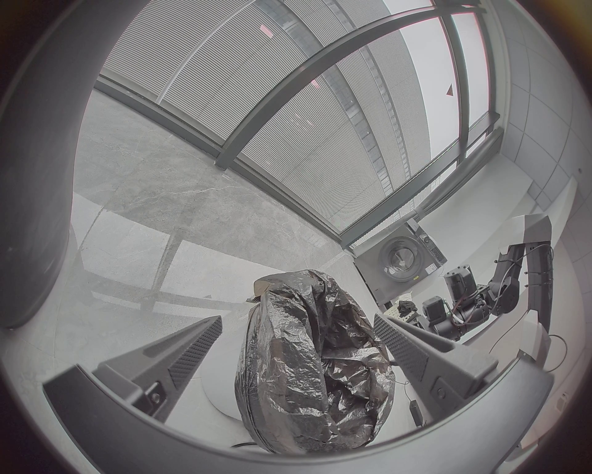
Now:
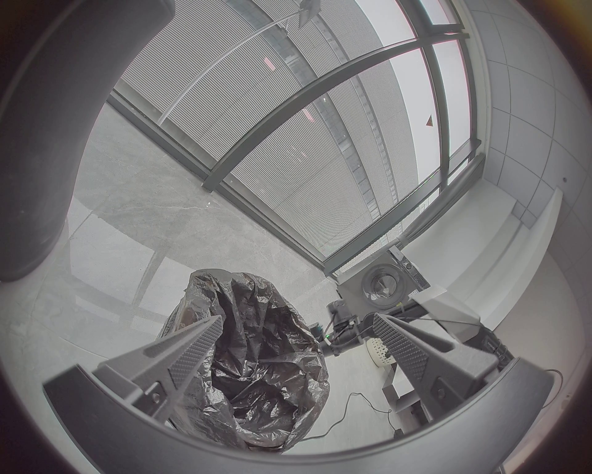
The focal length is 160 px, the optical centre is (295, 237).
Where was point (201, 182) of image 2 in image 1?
[213, 160]
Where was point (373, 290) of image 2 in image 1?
[390, 262]
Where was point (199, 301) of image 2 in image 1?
[287, 324]
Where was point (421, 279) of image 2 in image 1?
[438, 253]
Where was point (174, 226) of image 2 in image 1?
[194, 212]
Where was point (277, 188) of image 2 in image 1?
[294, 161]
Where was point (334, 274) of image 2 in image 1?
[350, 247]
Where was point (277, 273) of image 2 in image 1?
[301, 251]
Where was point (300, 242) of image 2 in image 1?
[317, 216]
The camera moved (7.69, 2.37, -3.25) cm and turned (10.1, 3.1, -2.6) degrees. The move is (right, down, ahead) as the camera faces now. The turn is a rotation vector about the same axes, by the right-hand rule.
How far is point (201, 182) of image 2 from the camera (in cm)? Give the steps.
In image 1: (213, 160)
Lens distortion: too large to triangulate
Depth by eye ~ 76.6 cm
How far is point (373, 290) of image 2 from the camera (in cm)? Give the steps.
In image 1: (390, 262)
Lens distortion: too large to triangulate
Depth by eye ~ 147.8 cm
